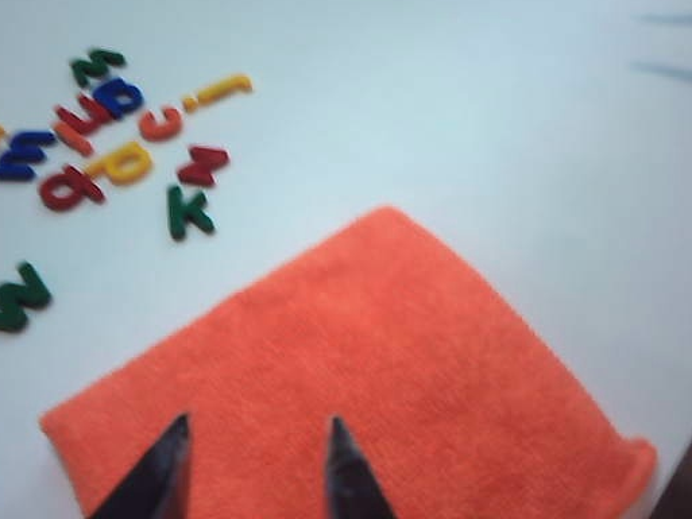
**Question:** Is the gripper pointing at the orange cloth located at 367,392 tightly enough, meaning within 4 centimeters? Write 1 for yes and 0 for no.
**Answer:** 0

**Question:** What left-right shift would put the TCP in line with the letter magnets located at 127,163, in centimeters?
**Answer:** left by 9.3 centimeters

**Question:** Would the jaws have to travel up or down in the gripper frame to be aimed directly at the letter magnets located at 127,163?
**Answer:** down

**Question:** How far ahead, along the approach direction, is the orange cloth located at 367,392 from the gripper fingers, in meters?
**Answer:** 0.086 meters

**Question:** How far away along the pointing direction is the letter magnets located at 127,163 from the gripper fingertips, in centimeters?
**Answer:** 22.6 centimeters

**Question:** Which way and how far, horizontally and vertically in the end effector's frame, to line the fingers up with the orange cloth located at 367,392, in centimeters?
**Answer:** right by 2.5 centimeters, down by 8.1 centimeters

